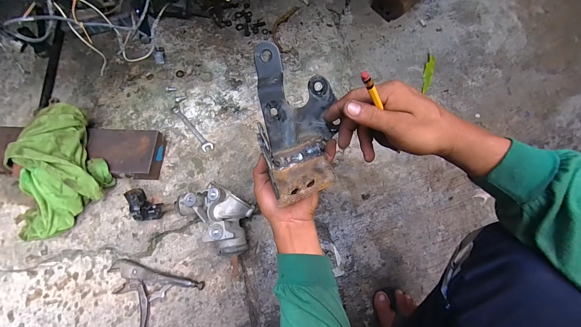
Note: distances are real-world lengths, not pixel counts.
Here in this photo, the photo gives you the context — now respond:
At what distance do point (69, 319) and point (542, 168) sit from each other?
2.927 ft

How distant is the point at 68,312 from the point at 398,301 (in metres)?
0.75

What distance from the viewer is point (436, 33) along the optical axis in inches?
32.50

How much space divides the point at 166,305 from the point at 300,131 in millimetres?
520

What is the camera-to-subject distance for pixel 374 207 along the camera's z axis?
2.092 ft

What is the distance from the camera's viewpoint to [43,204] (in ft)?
1.79

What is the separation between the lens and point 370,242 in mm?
613

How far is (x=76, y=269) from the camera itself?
2.030ft

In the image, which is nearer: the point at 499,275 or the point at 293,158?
the point at 499,275

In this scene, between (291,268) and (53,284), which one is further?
(53,284)

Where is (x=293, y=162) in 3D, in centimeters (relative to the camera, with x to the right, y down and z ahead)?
(0.4, -0.2, 39.6)

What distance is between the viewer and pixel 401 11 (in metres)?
0.82

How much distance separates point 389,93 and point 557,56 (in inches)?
37.51

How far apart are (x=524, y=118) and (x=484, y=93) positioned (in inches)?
4.81

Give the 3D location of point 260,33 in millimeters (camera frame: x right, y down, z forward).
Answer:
(-92, -404, 797)

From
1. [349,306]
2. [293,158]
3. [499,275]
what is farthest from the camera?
[349,306]

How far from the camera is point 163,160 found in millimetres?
648

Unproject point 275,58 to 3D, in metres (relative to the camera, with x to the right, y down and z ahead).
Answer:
(-0.022, -0.154, 0.376)

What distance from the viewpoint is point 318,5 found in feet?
2.77

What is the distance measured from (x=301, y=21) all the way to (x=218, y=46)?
0.887 ft

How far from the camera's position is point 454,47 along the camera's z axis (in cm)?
80.3

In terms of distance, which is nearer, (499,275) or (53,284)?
(499,275)

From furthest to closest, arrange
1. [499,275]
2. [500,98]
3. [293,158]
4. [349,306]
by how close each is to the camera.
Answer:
[500,98] > [349,306] > [293,158] > [499,275]
